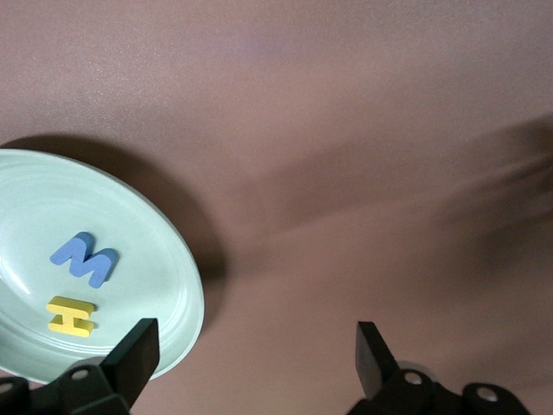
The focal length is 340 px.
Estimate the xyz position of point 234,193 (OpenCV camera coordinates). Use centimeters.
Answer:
(-3.0, -1.2, 22.3)

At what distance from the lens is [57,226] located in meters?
0.229

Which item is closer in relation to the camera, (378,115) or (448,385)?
(378,115)

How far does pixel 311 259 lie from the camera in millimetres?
246

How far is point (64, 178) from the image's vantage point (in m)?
0.212

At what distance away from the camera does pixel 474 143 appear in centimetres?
21.0

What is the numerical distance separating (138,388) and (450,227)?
0.700ft

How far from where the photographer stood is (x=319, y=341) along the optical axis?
28.2 cm

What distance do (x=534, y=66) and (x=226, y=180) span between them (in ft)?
0.634

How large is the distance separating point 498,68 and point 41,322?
14.59 inches

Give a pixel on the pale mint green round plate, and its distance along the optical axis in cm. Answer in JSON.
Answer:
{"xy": [173, 285], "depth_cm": 25.0}

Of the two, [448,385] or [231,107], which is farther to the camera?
[448,385]

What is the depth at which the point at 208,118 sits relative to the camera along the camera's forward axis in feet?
0.662

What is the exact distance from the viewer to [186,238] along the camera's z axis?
0.237 meters

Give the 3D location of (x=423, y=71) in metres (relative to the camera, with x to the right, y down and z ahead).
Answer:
(0.083, -0.080, 0.191)

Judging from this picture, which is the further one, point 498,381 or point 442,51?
point 498,381

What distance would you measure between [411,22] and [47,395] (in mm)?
227

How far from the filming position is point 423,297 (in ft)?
0.862
